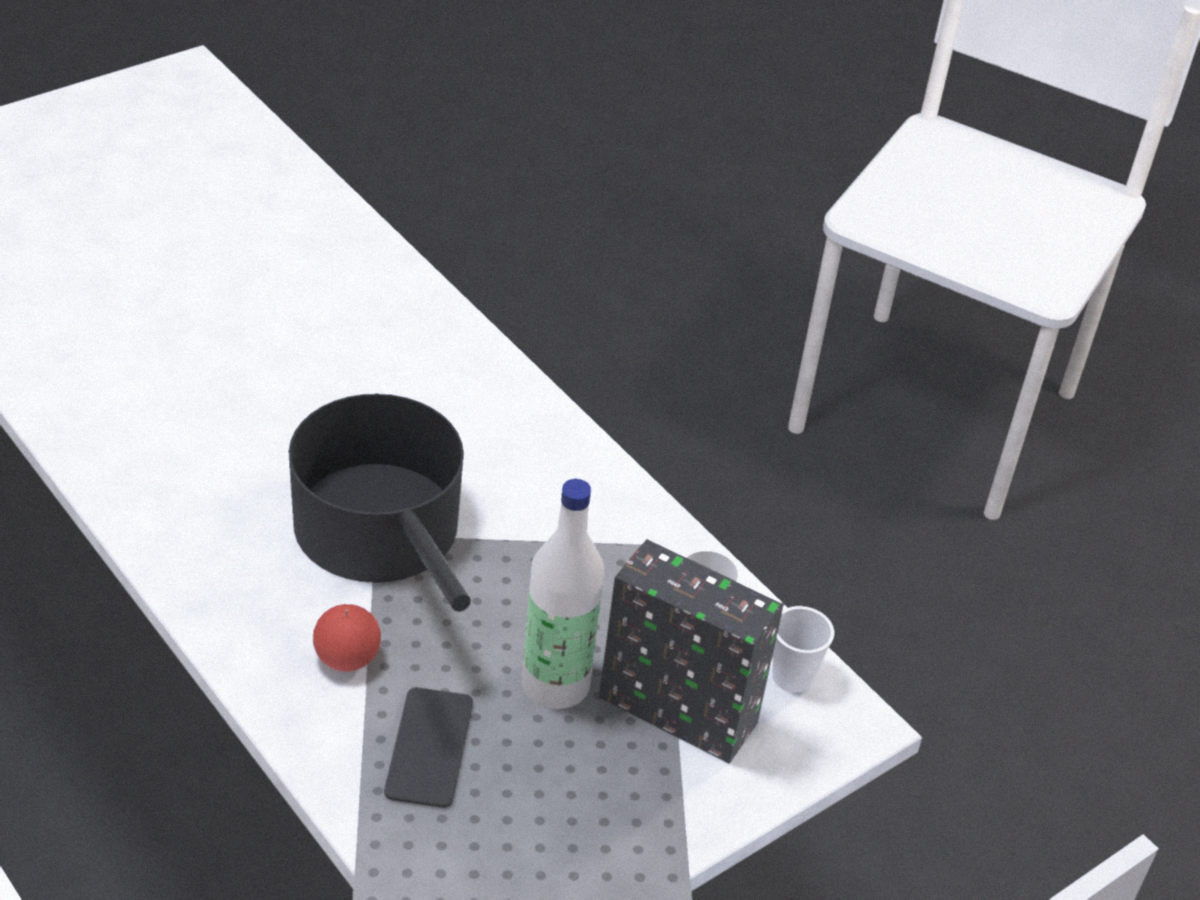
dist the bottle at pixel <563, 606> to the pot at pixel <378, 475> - 0.44 m.
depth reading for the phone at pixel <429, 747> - 2.12 m.
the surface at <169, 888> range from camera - 2.79 m.
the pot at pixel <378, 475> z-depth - 2.42 m.
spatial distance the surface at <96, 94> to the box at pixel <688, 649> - 1.41 m.
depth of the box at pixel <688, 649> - 2.07 m.
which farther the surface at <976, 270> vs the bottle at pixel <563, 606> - The surface at <976, 270>.
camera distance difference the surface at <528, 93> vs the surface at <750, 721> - 2.14 m.
